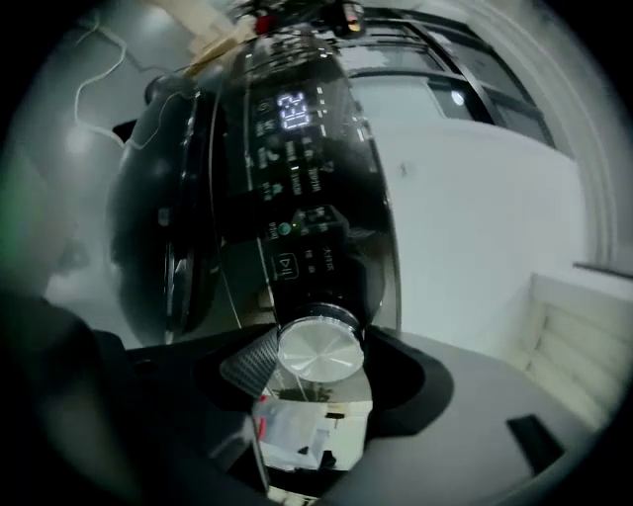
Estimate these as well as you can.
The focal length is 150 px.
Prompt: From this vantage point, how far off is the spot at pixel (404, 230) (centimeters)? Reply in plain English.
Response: Looking through the camera, the spot at pixel (404, 230) is about 78.0 cm away.

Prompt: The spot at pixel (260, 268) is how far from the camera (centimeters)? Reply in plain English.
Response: The spot at pixel (260, 268) lies at roughly 11.3 cm from the camera.

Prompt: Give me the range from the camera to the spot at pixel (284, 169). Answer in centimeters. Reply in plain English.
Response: Looking through the camera, the spot at pixel (284, 169) is about 10.4 cm away.

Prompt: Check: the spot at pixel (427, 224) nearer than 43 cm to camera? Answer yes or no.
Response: No.

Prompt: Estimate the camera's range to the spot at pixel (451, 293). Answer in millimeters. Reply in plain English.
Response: Along the camera's viewing axis, the spot at pixel (451, 293) is 735 mm out.

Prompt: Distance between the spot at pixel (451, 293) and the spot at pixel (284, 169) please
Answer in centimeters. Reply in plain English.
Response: The vector from the spot at pixel (451, 293) to the spot at pixel (284, 169) has a length of 110.7 cm.

